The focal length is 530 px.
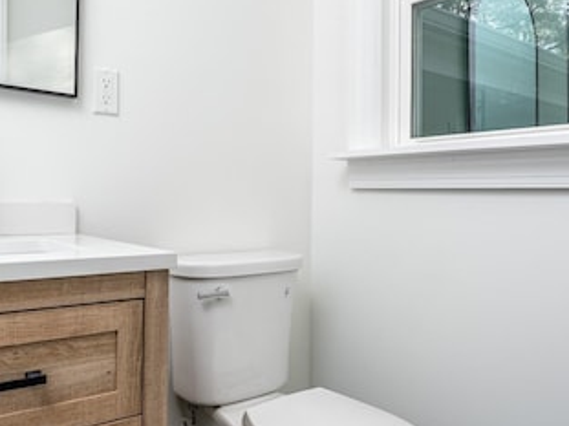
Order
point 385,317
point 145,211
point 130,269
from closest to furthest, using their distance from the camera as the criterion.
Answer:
point 130,269 → point 145,211 → point 385,317

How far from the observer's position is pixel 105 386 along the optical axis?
0.88 meters

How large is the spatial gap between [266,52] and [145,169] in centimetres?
59

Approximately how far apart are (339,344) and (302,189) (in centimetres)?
53

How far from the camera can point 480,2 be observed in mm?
1540

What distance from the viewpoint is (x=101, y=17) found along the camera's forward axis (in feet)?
4.31

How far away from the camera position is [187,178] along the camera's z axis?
1.51 meters

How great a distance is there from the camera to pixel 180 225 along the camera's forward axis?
1.48m

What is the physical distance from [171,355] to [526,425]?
88 cm

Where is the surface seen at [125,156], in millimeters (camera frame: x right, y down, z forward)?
(-430, -152, 1366)

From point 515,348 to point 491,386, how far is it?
0.40ft

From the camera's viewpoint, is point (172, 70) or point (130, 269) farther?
point (172, 70)

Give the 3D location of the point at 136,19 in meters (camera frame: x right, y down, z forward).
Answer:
(-0.41, -0.53, 1.38)

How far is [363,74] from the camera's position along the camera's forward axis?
1678 mm

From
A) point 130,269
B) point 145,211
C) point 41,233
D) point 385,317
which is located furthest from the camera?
point 385,317

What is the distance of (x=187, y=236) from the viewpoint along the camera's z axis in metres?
1.50

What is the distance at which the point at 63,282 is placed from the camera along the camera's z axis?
0.82 m

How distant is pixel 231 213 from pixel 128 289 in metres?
0.74

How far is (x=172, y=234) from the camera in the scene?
1468 millimetres

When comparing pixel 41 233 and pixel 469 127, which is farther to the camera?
pixel 469 127

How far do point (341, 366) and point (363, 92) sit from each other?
88 cm

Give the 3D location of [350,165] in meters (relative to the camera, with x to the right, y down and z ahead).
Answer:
(0.20, -0.15, 1.73)
